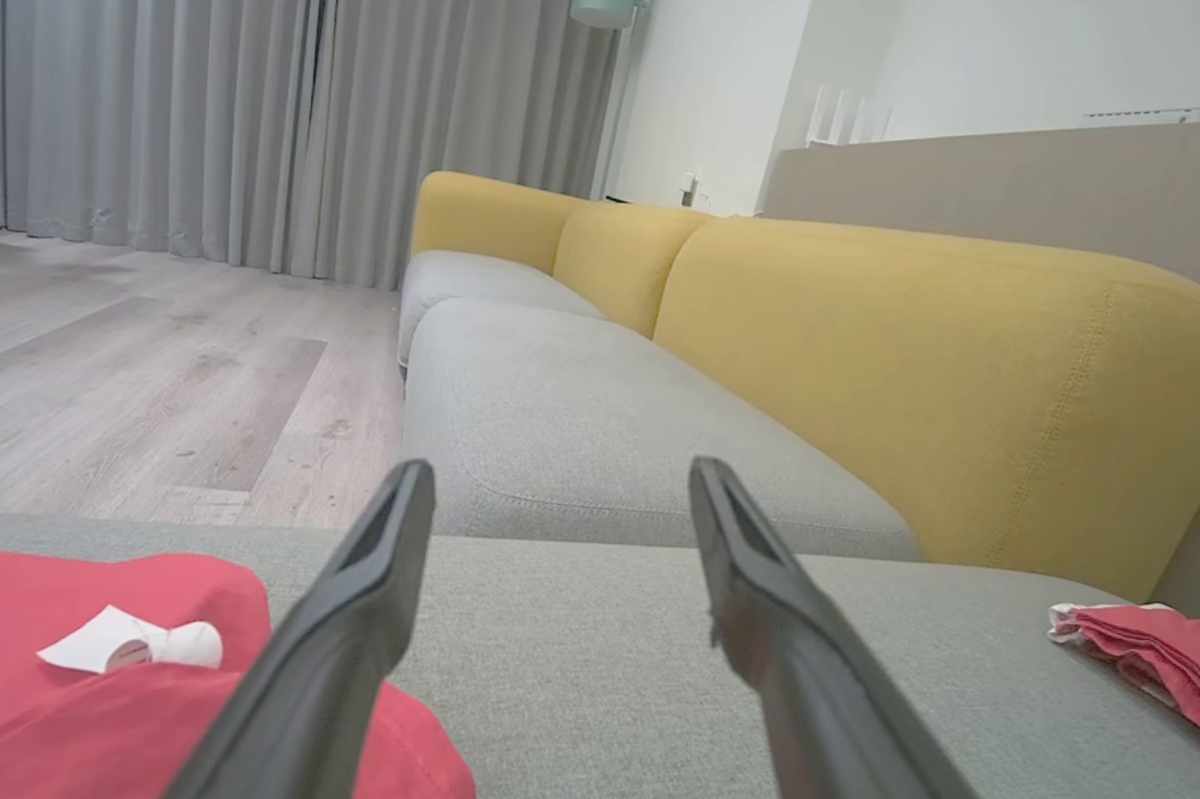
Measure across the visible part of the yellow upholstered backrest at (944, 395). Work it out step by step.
Physical size ≈ 40.0 cm
Edges: (917, 539), (975, 241)
Apparent size = √((975 − 917)² + (539 − 241)²) = 304 px
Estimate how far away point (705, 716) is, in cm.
29.7
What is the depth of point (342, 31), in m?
3.00
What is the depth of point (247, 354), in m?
1.92
